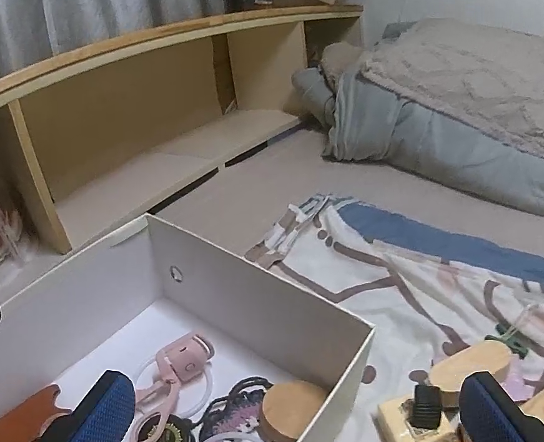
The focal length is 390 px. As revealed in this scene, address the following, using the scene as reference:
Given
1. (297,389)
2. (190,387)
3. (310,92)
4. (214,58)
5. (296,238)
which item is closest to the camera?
(297,389)

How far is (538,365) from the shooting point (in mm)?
305

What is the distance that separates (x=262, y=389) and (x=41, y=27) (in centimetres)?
82.1

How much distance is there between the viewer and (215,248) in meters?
0.335

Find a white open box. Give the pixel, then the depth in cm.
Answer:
[270, 299], 31.5 cm

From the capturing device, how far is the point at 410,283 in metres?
0.426

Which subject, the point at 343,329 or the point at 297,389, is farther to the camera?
the point at 297,389

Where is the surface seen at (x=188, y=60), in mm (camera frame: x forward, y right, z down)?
(914, -216, -412)

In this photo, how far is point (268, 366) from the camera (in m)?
0.355

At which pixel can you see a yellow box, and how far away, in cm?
(414, 434), 25.9 cm

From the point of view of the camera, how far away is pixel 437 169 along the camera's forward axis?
0.666 meters

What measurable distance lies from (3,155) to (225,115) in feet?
2.167

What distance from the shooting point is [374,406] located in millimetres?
313

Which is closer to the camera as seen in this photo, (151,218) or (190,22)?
(151,218)

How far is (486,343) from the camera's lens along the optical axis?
0.316m

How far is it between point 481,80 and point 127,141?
0.759 m

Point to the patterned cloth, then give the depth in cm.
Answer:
[514, 309], 36.3 cm

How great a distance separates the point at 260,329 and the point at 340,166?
0.476 metres

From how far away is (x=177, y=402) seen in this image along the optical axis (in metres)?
0.319

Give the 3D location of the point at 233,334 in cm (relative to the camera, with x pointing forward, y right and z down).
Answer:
(37.7, -3.9, 11.4)
